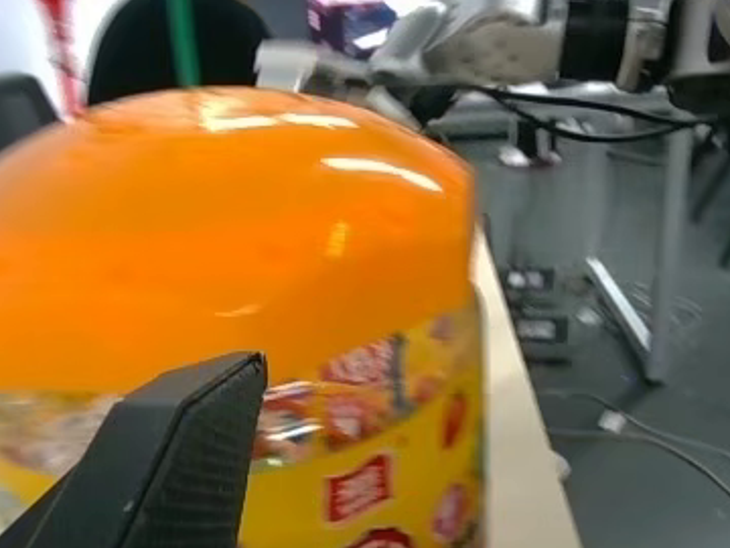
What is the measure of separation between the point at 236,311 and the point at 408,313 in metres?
0.04

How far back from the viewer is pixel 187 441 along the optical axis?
0.08m

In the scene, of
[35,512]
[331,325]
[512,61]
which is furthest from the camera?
[512,61]

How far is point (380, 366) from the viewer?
0.538ft

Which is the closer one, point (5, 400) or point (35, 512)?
point (35, 512)

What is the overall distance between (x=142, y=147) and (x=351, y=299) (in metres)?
0.06

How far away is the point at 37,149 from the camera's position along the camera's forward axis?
0.631 feet

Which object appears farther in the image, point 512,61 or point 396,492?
point 512,61

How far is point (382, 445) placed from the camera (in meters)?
0.17

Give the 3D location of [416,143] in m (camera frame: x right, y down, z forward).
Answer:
(0.012, -0.030, 0.189)

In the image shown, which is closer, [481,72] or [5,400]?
[5,400]

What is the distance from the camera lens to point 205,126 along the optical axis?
18.2 centimetres

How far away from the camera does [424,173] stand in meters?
0.17

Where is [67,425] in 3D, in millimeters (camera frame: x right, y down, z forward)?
(-59, 30, 163)

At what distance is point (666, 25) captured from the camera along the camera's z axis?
41.5 centimetres

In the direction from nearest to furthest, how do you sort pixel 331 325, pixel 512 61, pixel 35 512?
pixel 35 512, pixel 331 325, pixel 512 61

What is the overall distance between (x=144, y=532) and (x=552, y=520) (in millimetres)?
338

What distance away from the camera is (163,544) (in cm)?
6.9

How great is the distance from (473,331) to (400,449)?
0.108 ft

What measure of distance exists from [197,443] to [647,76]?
40.8cm

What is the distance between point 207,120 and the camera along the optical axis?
0.606 feet

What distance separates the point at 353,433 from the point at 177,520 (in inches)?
3.75

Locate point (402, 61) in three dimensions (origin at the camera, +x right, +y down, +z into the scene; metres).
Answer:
(0.022, -0.122, 0.470)
